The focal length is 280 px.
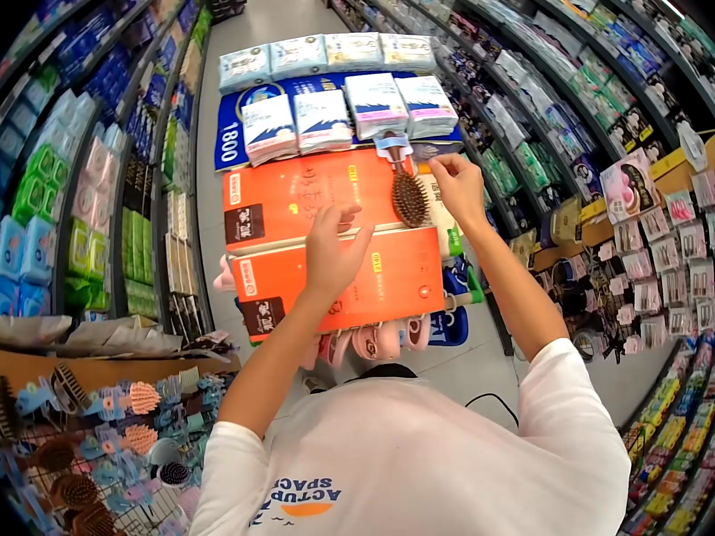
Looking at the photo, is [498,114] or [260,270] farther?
[498,114]

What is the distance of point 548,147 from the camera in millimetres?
877

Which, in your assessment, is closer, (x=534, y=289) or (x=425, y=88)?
(x=534, y=289)

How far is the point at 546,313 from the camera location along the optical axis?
0.293m

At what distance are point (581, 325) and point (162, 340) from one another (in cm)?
154.3

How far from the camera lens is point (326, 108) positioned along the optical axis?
1.445 feet

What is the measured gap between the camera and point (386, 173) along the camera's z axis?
19.66 inches

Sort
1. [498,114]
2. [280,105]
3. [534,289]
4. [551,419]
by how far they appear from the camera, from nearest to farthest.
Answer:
[551,419] < [534,289] < [280,105] < [498,114]

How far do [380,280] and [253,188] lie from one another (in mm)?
293

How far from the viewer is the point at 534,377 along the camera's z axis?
0.882ft

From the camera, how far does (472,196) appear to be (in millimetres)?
343

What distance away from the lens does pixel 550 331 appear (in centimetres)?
28.8

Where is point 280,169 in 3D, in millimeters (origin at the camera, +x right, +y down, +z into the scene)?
(-147, -188, 487)

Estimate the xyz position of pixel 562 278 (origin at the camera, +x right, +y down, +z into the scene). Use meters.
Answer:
(0.875, 0.039, 0.933)

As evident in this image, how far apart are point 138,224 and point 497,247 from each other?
1.340 metres

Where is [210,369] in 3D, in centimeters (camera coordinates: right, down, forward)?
(-62.4, 42.1, 98.1)

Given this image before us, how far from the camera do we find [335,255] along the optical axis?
32.4 centimetres

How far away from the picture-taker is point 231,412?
28.2 cm

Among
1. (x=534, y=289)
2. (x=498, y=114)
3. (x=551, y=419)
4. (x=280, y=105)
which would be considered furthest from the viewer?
(x=498, y=114)

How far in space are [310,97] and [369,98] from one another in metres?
0.110

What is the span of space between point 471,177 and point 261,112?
1.281ft

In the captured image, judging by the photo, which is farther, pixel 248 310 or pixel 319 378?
pixel 319 378

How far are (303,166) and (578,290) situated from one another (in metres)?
1.063
